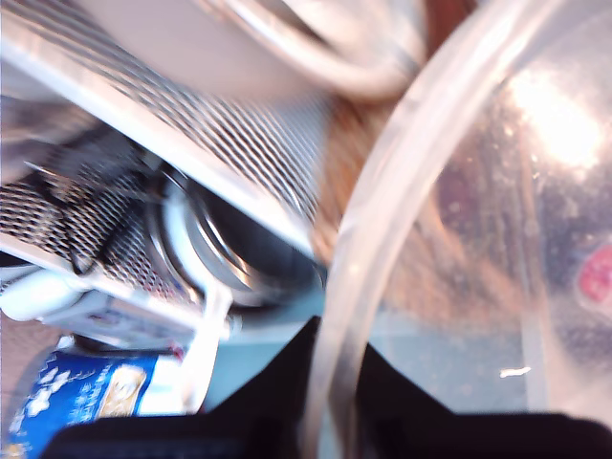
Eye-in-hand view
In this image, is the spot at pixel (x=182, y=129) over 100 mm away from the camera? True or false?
true
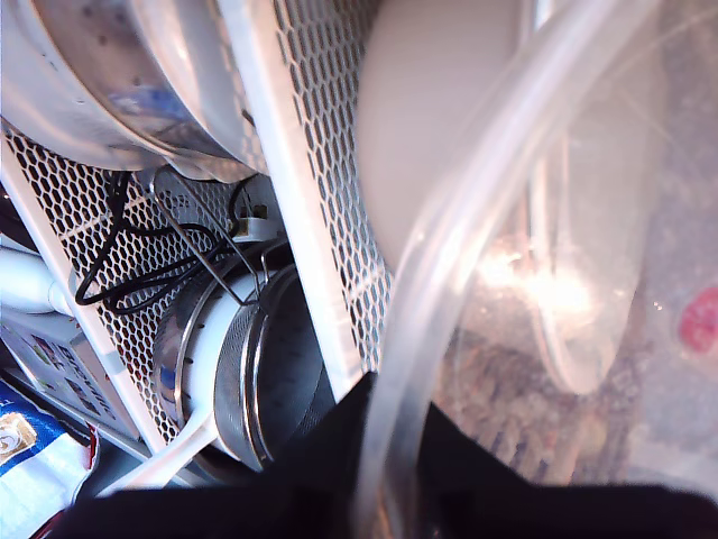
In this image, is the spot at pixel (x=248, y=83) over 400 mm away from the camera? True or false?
false
